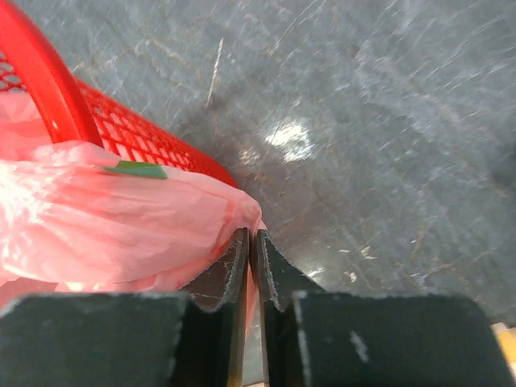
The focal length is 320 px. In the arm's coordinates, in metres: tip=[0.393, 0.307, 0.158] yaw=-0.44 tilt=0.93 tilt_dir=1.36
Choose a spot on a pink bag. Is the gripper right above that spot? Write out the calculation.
Pink bag: pixel (86, 227)
Where the gripper would land: (298, 222)
Offset right in the picture ~ -0.049 m
Offset up in the picture ~ 0.008 m
Picture right, in the arm's axes = (cos(yaw), sin(yaw)) = (cos(-0.44), sin(-0.44)) = (0.905, -0.426)
Picture up, in the arm's axes = (-sin(yaw), cos(yaw)) = (0.426, 0.905)
Move = offset right * picture right + offset up * picture up = -0.049 * (0.905, -0.426) + 0.008 * (0.426, 0.905) = (-0.041, 0.028) m
New position = tip + move = (0.393, 0.307) + (-0.041, 0.028) = (0.352, 0.335) m
Distance to move = sqrt((-0.041)**2 + 0.028**2) = 0.050 m
Lined up (within 0.02 m)? 0.050 >= 0.02, so no
